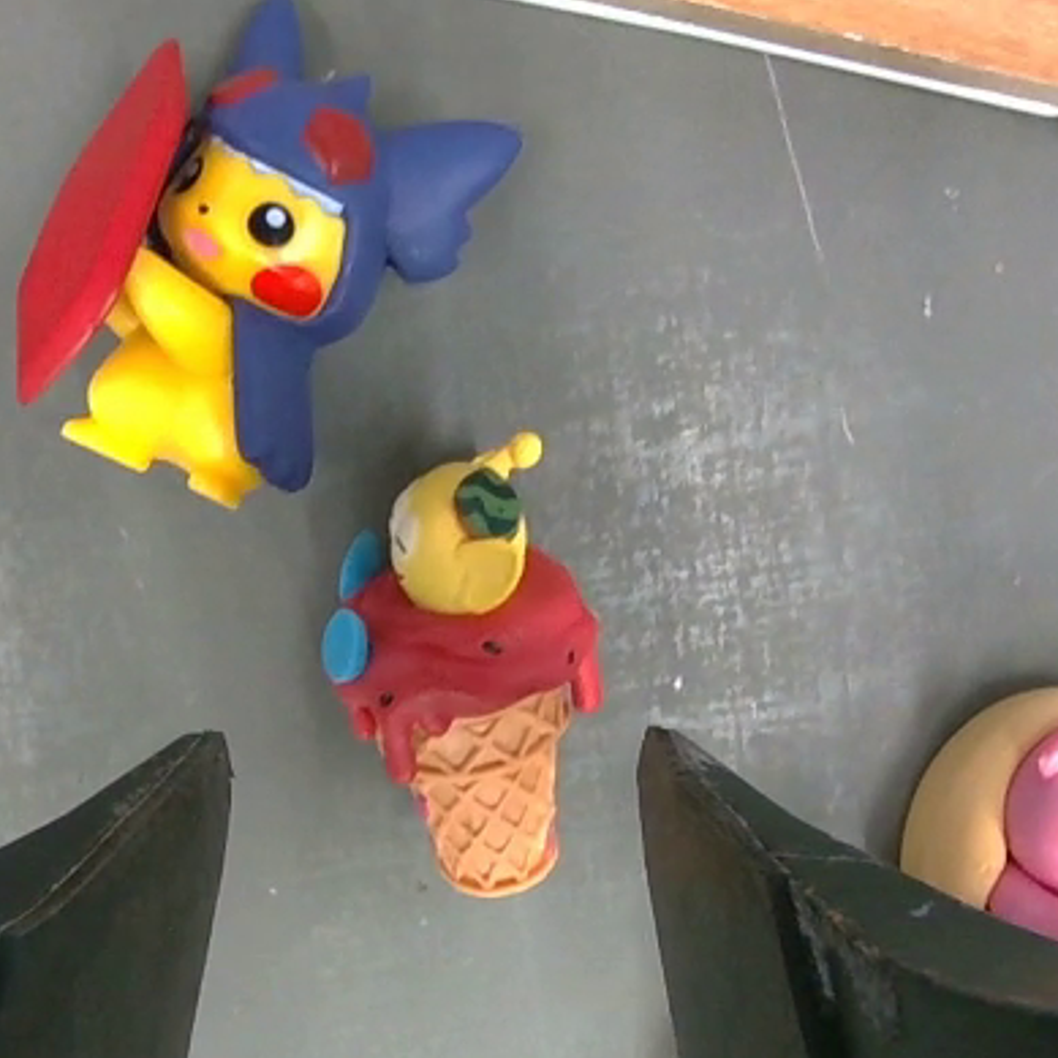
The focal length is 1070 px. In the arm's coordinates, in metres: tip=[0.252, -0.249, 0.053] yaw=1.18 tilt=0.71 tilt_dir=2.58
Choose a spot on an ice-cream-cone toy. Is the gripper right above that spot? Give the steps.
Ice-cream-cone toy: at (458, 640)
Going straight down, the gripper lands at: (423, 746)
Error right in the picture: about 0.005 m
Error up in the picture: about 0.016 m
Picture right, in the arm's axes = (cos(yaw), sin(yaw)) = (cos(1.18), sin(1.18)) = (0.381, 0.925)
Picture up, in the arm's axes = (-sin(yaw), cos(yaw)) = (-0.925, 0.381)
Move = error right * picture right + error up * picture up = 0.005 * (0.381, 0.925) + 0.016 * (-0.925, 0.381) = (-0.013, 0.011) m
New position = tip + move = (0.252, -0.249) + (-0.013, 0.011) = (0.239, -0.238) m
Length of the move = sqrt((-0.013)^2 + 0.011^2) = 0.017 m
Lined up (within 0.02 m)? 0.017 < 0.02, so yes
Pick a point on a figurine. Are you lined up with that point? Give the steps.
Figurine: at (229, 240)
Going straight down, the gripper lands at: (423, 746)
Error right in the picture: about -0.024 m
Error up in the picture: about 0.070 m
Picture right, in the arm's axes = (cos(yaw), sin(yaw)) = (cos(1.18), sin(1.18)) = (0.381, 0.925)
Picture up, in the arm's axes = (-sin(yaw), cos(yaw)) = (-0.925, 0.381)
Move = error right * picture right + error up * picture up = -0.024 * (0.381, 0.925) + 0.070 * (-0.925, 0.381) = (-0.074, 0.004) m
New position = tip + move = (0.252, -0.249) + (-0.074, 0.004) = (0.178, -0.245) m
Length of the move = sqrt((-0.074)^2 + 0.004^2) = 0.074 m
Lined up (within 0.02 m)? 0.074 >= 0.02, so no
